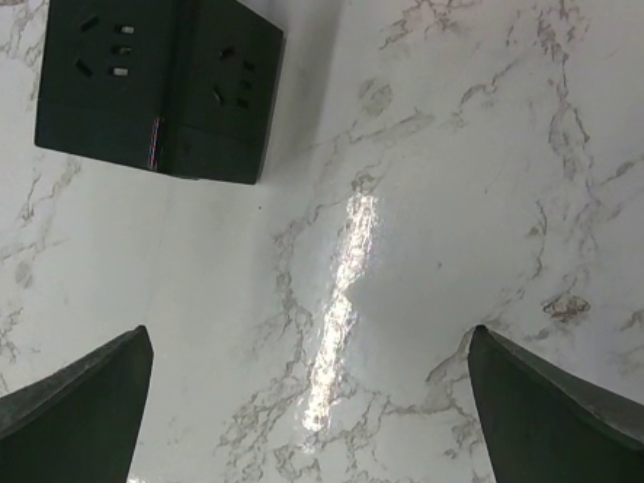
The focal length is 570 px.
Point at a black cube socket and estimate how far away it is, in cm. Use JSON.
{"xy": [159, 76], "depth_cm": 16.6}
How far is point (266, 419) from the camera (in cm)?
22.8
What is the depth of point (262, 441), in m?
0.229
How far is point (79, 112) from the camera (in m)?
0.180
